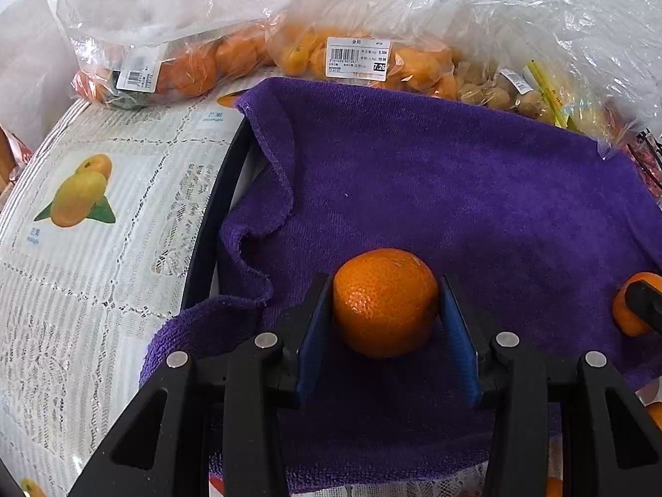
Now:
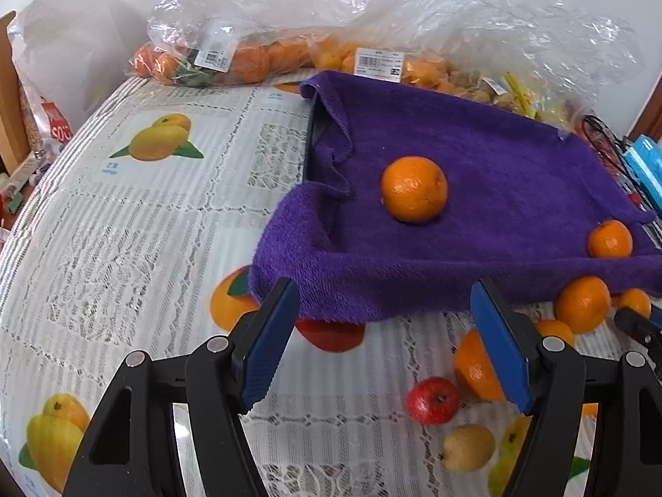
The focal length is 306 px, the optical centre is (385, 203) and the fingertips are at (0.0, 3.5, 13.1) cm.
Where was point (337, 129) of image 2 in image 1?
[272, 175]
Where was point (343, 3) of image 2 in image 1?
out of view
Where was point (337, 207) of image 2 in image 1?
[259, 315]
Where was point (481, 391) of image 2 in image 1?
out of view
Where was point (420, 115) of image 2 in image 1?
[408, 133]
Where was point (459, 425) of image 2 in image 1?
out of view
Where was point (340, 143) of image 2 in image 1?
[276, 196]
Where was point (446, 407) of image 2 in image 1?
out of view
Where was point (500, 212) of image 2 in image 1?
[517, 292]
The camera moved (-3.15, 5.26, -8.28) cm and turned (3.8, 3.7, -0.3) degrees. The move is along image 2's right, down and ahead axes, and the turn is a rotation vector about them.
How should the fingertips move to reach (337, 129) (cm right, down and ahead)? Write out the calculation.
Same point in image 1: (272, 175)
Lens distortion: small
With the camera's turn undone = (272, 175) rotated by (-3.8, -3.7, 0.3) degrees = (250, 194)
Parallax in x = 250 - 337 = -87 px
Pixels from centre = 250 - 385 = -135 px
Depth = (focal length * move right - pixels from centre * move ahead) / parallax = (306 * (-3.15) - (-135) * (-8.28)) / (-87) = (-963.9 - 1117.8) / (-87) = -2081.7 / (-87) = 23.9 cm
Right of the camera = (x - centre x) * depth / focal length = (337 - 385) * 23.9 / 306 = -3.7 cm
Down from the camera = (y - centre y) * depth / focal length = (129 - 203) * 23.9 / 306 = -5.8 cm
Offset = (right, down, depth) - fingertips = (-3.7, -5.8, 23.9) - (0.0, 3.5, 13.1) = (-3.7, -9.3, 10.8) cm
Between the fingers? no
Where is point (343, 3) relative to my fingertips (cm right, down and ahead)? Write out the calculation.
Same point in image 1: out of view, so can't triangulate
Depth by eye ~ 21.1 cm
Right of the camera ~ -3.4 cm
Down from the camera ~ -16.4 cm
Offset = (right, down, depth) - fingertips = (-3.4, -16.4, 21.1) - (0.0, 3.5, 13.1) = (-3.4, -19.9, 8.0) cm
Between the fingers? no
